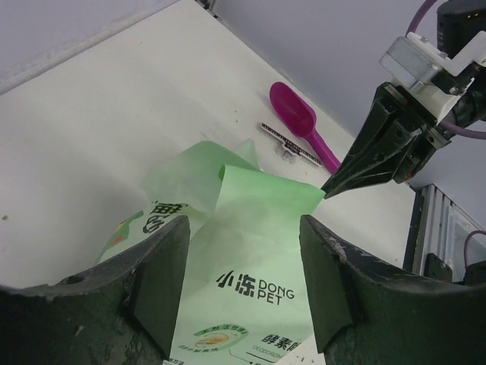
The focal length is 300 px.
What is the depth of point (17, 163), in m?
0.362
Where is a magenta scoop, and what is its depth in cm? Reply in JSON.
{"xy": [296, 113], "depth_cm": 58.6}
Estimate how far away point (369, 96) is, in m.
0.692
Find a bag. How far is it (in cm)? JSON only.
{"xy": [245, 313], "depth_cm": 19.4}
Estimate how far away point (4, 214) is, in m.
0.336
